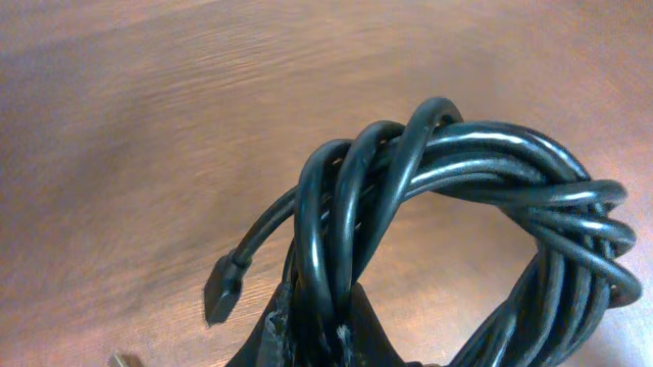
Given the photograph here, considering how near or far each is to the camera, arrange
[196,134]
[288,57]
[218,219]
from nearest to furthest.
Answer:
1. [218,219]
2. [196,134]
3. [288,57]

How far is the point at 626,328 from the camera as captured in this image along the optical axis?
0.259 meters

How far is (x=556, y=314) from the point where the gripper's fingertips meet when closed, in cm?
7.9

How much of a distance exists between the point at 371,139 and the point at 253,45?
0.277m

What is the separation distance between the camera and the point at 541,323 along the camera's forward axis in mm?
109

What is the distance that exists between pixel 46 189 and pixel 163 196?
10.5cm

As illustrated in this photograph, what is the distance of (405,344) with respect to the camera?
10.09 inches

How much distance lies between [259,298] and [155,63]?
24.4 cm

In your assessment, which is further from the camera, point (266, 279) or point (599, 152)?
point (599, 152)

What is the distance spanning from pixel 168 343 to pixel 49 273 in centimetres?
11.7

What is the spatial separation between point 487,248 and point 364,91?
0.577 ft

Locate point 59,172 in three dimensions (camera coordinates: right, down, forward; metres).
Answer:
(-0.238, -0.010, 0.292)

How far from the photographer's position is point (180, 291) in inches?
10.47

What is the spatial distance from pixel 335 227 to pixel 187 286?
228mm

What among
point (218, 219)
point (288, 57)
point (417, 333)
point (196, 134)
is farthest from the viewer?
point (288, 57)

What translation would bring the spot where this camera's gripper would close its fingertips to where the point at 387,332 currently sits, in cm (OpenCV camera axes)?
(4.8, 8.3, 16.3)

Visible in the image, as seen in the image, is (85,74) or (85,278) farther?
(85,74)

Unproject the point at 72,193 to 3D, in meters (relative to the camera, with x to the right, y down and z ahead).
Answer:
(-0.223, 0.008, 0.287)

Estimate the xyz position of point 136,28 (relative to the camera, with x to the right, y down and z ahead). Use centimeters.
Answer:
(-19.3, -15.7, 33.1)

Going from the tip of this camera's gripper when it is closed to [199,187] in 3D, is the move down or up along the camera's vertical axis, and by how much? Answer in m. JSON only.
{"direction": "up", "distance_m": 0.031}

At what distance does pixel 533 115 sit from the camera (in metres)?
0.306

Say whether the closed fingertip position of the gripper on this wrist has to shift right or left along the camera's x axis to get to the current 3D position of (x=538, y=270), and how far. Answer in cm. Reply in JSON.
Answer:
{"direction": "right", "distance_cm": 7.2}

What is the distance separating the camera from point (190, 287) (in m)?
0.267

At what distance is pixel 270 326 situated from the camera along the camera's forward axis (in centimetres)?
6.7

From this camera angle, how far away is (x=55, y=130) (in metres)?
0.302

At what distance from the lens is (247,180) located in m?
0.290

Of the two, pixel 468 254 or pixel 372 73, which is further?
pixel 372 73
